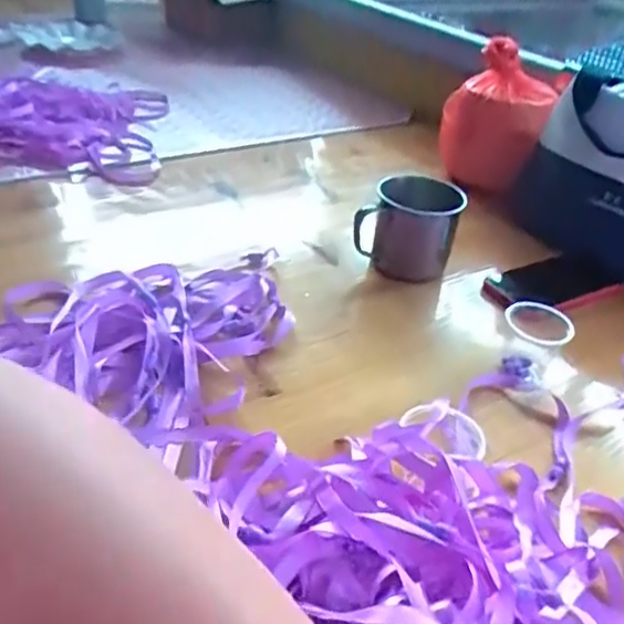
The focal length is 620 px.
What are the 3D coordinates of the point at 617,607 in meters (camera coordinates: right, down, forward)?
(0.167, 0.161, 0.338)

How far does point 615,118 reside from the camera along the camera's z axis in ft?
2.03

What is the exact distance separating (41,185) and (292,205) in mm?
299

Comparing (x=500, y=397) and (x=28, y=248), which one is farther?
(x=28, y=248)

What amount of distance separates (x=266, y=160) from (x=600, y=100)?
434mm

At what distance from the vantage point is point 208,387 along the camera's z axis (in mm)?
445

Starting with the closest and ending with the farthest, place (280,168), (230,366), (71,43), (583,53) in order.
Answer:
(230,366) → (280,168) → (71,43) → (583,53)

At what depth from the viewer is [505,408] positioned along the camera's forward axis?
0.48m

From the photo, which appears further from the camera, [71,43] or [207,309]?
[71,43]

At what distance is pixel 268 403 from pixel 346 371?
0.220 ft

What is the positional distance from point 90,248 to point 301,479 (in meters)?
0.48

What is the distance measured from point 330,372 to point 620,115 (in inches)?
15.96

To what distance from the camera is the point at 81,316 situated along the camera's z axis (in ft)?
1.57

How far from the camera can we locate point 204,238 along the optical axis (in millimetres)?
782

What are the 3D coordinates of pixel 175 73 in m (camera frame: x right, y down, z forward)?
(-0.240, -0.418, 1.090)

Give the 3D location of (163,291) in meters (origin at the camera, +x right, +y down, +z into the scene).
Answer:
(-0.129, -0.018, 0.537)

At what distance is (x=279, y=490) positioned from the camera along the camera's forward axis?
371mm

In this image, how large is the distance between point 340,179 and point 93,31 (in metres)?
0.80

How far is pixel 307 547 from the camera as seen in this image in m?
0.31

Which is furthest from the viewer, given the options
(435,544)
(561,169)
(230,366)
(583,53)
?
(583,53)

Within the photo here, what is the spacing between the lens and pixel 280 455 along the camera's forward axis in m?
0.37

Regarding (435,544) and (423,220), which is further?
(423,220)

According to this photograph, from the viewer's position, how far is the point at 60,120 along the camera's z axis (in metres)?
0.88
